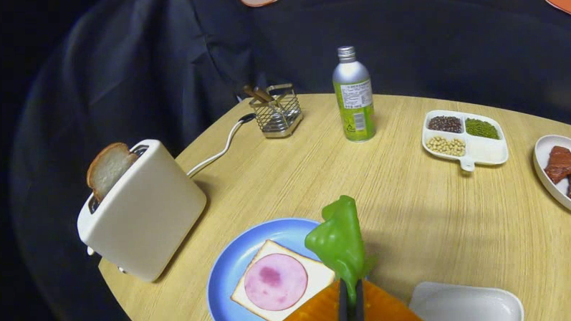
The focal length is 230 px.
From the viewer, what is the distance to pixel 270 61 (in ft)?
2.931

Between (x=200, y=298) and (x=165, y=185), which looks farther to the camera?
(x=165, y=185)

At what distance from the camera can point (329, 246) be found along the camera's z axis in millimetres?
145

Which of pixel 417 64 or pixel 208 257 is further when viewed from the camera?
pixel 417 64

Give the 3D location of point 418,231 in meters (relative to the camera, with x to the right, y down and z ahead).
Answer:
(0.162, 0.100, 0.244)

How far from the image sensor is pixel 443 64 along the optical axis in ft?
1.483

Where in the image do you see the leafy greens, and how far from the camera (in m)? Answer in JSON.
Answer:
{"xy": [339, 241], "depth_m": 0.143}

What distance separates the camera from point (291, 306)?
0.202 m

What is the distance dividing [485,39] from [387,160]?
43.2 centimetres

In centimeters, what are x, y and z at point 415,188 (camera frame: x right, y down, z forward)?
(18.6, 4.3, 29.9)

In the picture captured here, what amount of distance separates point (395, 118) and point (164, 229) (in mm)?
510

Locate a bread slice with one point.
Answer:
(107, 168)

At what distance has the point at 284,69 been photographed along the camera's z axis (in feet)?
2.871

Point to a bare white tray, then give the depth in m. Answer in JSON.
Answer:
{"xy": [469, 314], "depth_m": 0.130}

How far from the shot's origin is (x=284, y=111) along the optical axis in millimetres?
512

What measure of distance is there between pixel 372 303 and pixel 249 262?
22.6 centimetres

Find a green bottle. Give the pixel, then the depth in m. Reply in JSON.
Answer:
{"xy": [353, 95], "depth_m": 0.365}

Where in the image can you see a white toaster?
(140, 210)

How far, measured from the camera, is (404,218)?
0.880 ft

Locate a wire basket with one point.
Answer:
[275, 111]

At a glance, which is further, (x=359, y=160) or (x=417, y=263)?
(x=359, y=160)

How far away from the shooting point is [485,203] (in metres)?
0.227

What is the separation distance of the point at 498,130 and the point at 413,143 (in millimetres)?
177
